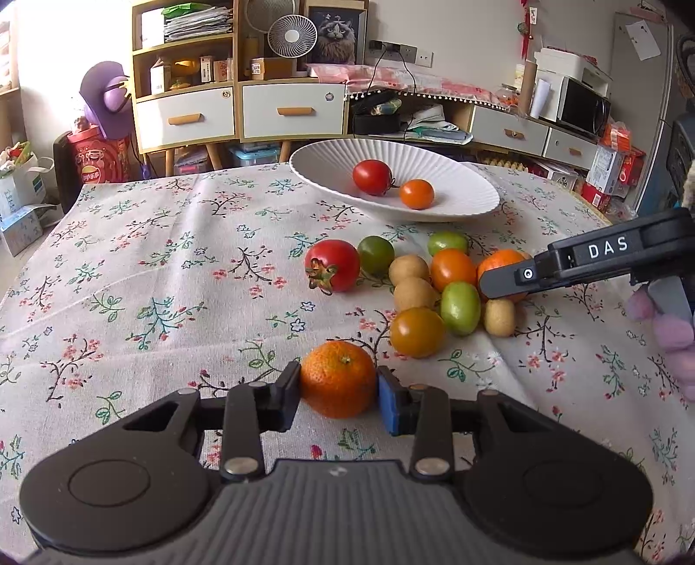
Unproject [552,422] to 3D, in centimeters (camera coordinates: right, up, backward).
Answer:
(5.8, -3.4, -6.8)

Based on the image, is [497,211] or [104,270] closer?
[104,270]

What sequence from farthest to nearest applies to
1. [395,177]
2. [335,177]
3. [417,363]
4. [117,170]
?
1. [117,170]
2. [395,177]
3. [335,177]
4. [417,363]

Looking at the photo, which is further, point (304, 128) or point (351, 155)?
point (304, 128)

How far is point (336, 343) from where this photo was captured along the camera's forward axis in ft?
0.462

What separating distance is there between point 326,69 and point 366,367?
1.174m

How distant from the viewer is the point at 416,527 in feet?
0.141

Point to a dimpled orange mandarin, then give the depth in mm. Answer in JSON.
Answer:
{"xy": [338, 379], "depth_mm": 128}

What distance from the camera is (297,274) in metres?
0.230

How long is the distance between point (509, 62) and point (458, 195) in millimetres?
1562

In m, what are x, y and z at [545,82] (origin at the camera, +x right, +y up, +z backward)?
(0.962, 0.992, -1.011)

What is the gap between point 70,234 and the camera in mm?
264

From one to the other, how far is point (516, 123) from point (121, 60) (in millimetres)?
1685

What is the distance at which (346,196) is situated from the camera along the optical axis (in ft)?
0.745

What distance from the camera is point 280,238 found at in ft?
0.839

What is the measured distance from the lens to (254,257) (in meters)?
0.242

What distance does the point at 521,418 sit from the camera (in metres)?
0.078

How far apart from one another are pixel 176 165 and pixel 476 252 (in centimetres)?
118.5
